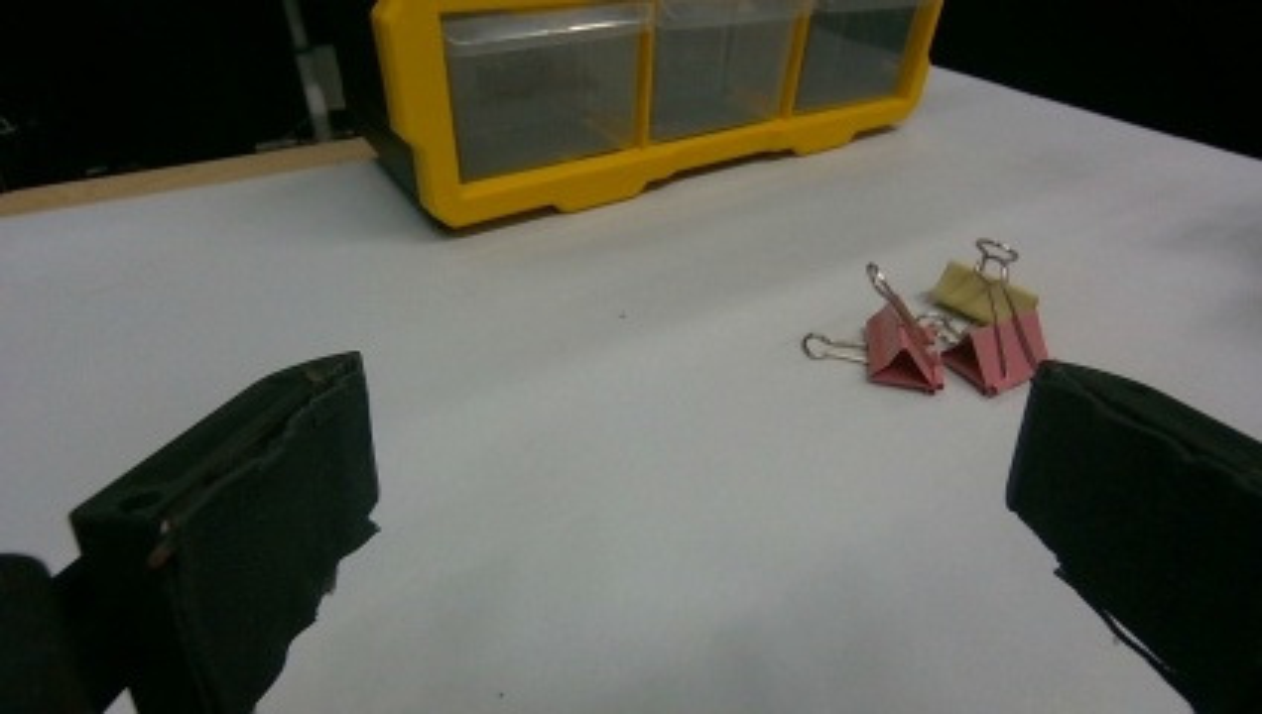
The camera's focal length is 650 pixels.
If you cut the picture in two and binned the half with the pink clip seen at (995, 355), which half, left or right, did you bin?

right

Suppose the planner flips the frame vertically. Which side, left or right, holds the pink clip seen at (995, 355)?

right

